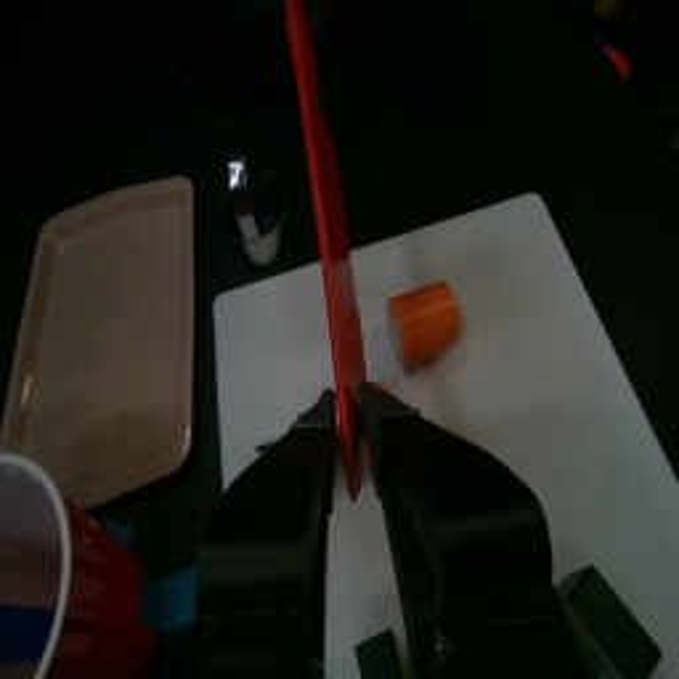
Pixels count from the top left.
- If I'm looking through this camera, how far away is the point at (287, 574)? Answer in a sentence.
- The point at (287, 574) has a depth from the camera of 7.0 centimetres.
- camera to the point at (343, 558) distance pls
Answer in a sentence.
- The distance between the lens and the point at (343, 558) is 25.1 centimetres.
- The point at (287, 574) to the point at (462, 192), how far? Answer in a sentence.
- The direct distance between the point at (287, 574) and the point at (462, 192) works out to 32.3 centimetres.
